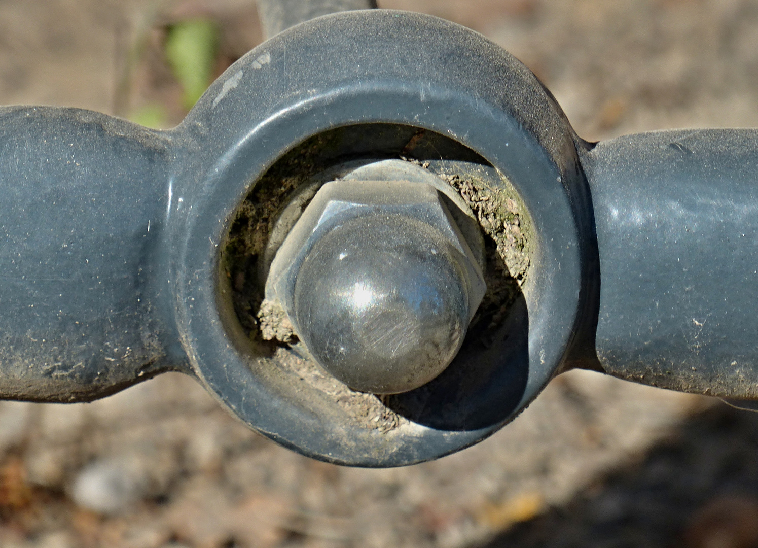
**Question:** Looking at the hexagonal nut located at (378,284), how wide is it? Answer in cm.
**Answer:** Approx. 2.9 cm.

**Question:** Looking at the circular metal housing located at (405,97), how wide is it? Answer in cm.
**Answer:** Approx. 5.9 cm.

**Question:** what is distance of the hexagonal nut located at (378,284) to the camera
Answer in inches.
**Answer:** Approx. 6.3 in.

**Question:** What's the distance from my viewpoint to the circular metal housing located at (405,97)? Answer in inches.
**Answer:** Approx. 6.7 in.

